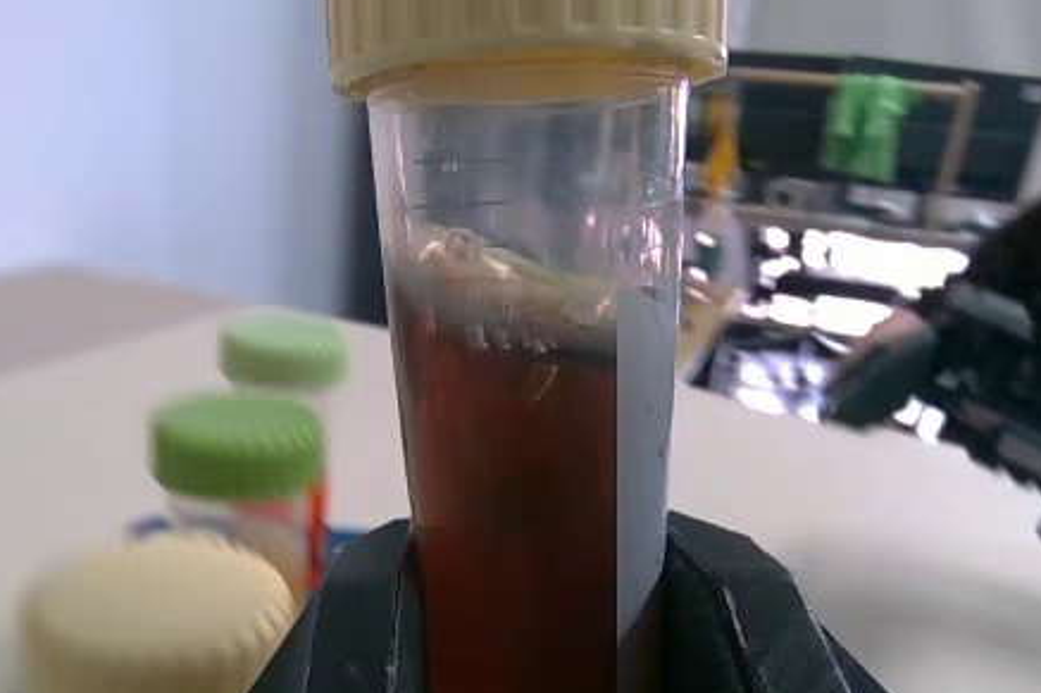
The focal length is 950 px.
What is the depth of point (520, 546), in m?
0.078
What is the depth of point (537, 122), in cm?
7.0
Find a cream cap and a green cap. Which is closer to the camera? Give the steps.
Cream cap: pixel (151, 634), depth: about 11.7 cm
Green cap: pixel (225, 446), depth: about 18.0 cm
Depths: 11.7 < 18.0
Answer: cream cap
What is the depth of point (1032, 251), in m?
0.279
